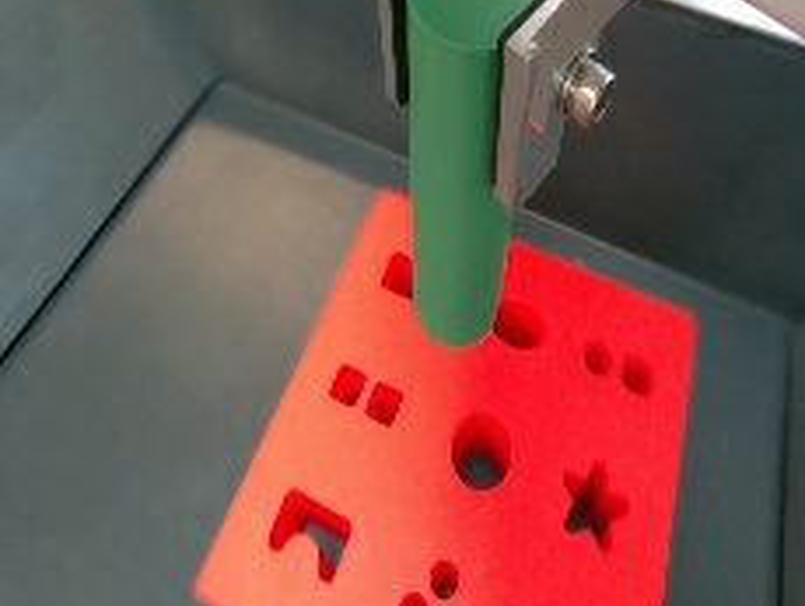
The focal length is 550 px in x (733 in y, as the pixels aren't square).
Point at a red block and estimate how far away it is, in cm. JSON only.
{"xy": [407, 506], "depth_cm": 30.4}
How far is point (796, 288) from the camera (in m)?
0.396
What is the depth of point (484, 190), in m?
0.145
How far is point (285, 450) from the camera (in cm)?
32.0
